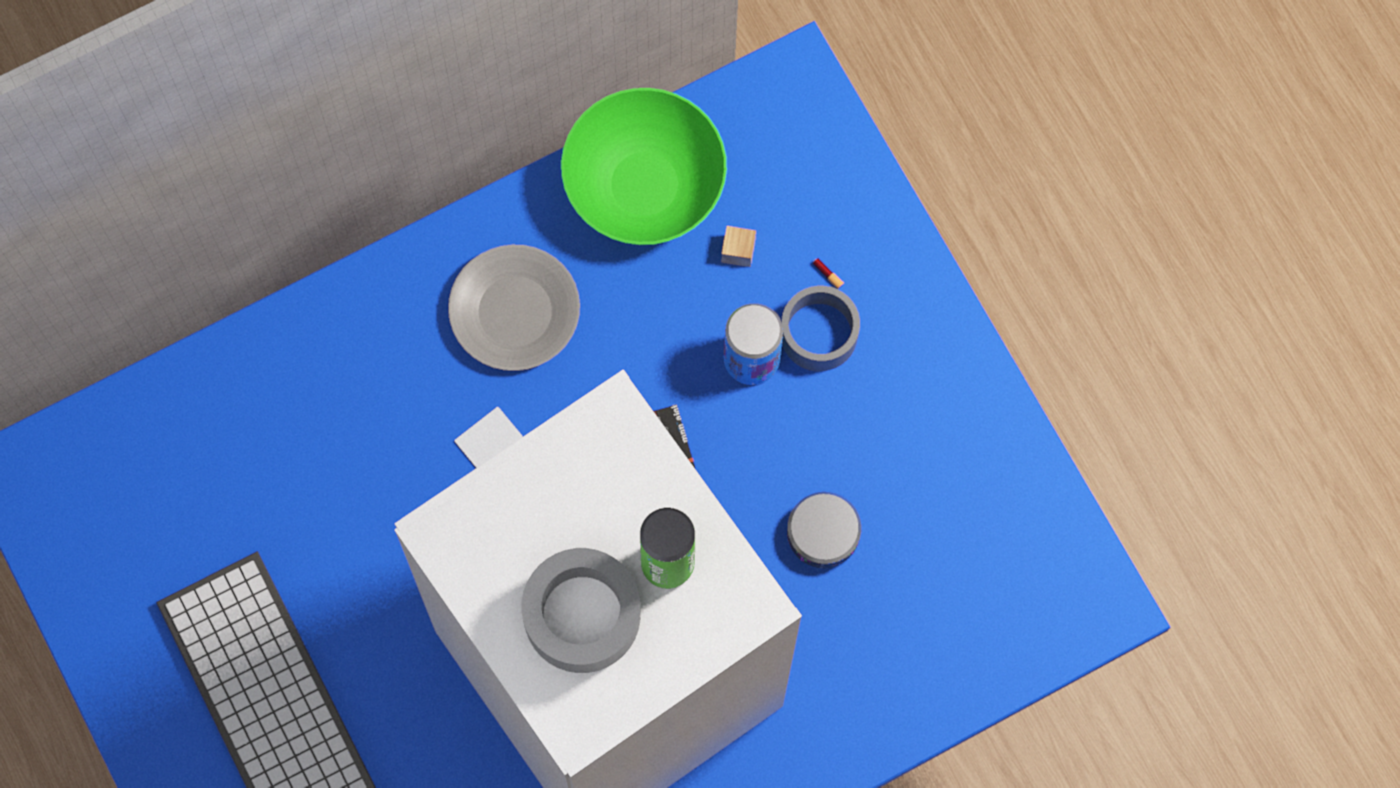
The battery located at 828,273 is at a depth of 12.0 feet.
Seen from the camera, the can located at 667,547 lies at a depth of 9.5 feet.
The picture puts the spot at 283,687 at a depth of 11.5 feet.
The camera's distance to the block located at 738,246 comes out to 11.9 feet.
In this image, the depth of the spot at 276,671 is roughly 11.6 feet.
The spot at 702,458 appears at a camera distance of 11.8 feet.
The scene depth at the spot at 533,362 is 11.9 feet.
